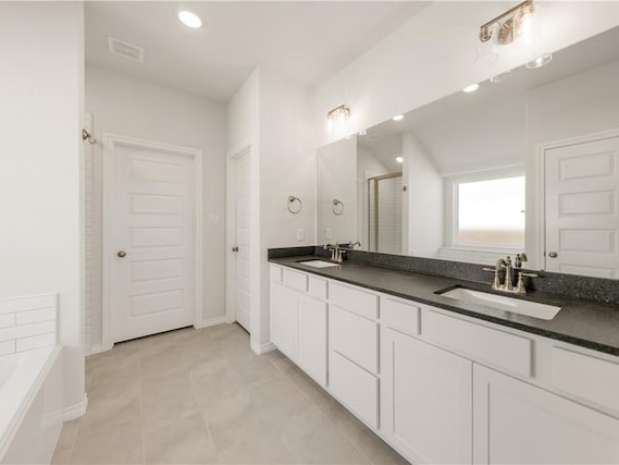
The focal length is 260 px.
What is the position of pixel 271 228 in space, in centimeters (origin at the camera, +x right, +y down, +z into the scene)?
(-36, -4, 258)

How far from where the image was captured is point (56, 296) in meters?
1.73

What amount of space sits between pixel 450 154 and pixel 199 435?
7.56 feet

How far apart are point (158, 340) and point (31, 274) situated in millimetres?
1455

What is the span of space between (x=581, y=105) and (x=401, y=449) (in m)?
1.83

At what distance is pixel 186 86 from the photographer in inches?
116

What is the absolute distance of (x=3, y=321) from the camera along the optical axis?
5.39 ft

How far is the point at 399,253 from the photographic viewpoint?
1.99 metres

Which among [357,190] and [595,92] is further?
[357,190]

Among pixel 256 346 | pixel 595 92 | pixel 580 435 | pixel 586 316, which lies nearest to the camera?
pixel 580 435

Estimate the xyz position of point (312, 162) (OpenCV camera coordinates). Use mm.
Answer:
(48, -751, 2842)

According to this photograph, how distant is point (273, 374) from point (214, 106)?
301 centimetres

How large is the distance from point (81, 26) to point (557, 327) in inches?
118

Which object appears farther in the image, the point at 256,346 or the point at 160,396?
the point at 256,346

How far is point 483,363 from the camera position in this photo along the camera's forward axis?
3.19 ft

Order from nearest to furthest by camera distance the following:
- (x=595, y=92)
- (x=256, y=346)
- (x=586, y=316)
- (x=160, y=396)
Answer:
(x=586, y=316) < (x=595, y=92) < (x=160, y=396) < (x=256, y=346)

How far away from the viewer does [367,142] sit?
89.4 inches

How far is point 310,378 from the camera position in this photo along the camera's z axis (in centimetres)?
210

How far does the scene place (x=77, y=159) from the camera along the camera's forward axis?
180 cm

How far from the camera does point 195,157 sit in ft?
10.3

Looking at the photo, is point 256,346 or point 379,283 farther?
point 256,346

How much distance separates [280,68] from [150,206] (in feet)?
6.41

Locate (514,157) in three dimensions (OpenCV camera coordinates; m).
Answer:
(1.11, -0.41, 1.37)
